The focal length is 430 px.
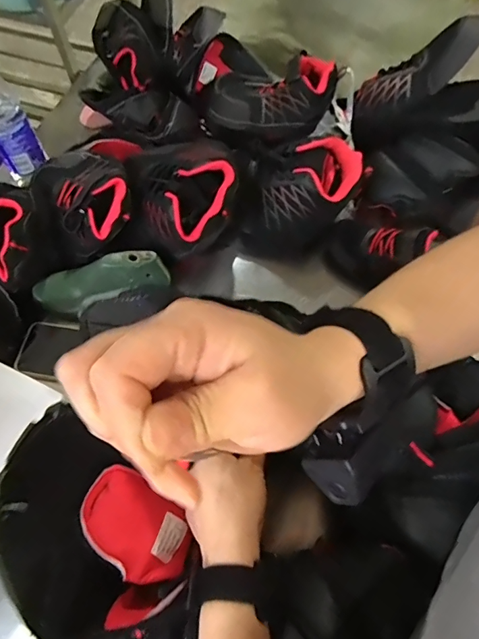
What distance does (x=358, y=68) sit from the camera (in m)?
1.469

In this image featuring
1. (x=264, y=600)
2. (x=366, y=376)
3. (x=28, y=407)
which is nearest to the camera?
(x=366, y=376)

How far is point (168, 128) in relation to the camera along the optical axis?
2.351 ft

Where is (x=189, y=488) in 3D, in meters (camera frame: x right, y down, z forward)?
(-0.019, 0.066, 0.164)

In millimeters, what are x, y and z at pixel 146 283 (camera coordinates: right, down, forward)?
(-130, -48, 604)

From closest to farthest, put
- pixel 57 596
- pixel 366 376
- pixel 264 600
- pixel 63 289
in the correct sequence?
pixel 366 376
pixel 57 596
pixel 264 600
pixel 63 289

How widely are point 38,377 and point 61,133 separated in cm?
74.9

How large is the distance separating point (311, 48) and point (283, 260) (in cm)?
107.2

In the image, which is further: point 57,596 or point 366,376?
point 57,596

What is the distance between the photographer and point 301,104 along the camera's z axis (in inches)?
25.50

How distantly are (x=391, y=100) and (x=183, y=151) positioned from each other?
0.319 m

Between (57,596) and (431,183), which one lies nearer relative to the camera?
(57,596)

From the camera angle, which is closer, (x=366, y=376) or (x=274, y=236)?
(x=366, y=376)

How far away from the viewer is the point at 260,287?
67.3cm

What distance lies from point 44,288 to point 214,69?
510mm

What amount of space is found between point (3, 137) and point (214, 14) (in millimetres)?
436

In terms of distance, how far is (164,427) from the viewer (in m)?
0.147

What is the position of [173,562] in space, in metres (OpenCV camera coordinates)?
(-0.051, 0.190, 0.325)

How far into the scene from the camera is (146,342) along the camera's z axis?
149mm

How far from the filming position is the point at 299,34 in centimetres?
140.3

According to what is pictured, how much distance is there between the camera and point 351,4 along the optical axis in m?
1.350

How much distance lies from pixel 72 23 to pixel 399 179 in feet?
2.949

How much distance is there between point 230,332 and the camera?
157mm
